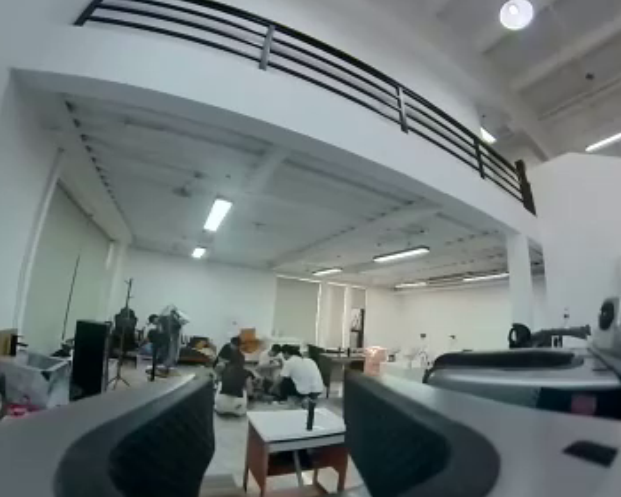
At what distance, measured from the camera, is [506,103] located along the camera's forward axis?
13.004ft

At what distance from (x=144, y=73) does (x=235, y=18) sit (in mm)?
1205

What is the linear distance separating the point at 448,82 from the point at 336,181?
289.3 centimetres

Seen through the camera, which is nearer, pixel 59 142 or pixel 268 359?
pixel 59 142

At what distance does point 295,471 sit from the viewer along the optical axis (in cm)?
143.8

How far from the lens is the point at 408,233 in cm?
419.7

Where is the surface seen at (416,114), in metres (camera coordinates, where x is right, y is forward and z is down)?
(1.199, 2.736, -1.481)

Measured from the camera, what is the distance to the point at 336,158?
1.981m

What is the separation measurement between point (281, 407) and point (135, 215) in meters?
3.992

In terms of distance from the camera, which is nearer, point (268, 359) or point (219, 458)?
point (219, 458)

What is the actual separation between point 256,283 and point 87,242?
375.9 centimetres

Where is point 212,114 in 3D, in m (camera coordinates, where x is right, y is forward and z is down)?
(-0.621, 1.538, -0.871)

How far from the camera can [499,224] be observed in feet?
9.640

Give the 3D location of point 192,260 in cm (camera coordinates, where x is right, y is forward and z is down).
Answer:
(-270.9, 577.8, 27.3)

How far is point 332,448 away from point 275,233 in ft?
11.173

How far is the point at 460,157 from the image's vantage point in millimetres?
2976

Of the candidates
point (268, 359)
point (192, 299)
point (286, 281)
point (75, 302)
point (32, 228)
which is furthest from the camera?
point (286, 281)

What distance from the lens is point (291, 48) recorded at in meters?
2.075

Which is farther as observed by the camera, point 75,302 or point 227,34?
point 75,302

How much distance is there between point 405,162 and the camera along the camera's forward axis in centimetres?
217.8

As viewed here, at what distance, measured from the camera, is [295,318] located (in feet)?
20.168

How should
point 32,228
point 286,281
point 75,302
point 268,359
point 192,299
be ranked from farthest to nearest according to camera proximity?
1. point 286,281
2. point 192,299
3. point 268,359
4. point 75,302
5. point 32,228

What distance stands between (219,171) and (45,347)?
3086 mm
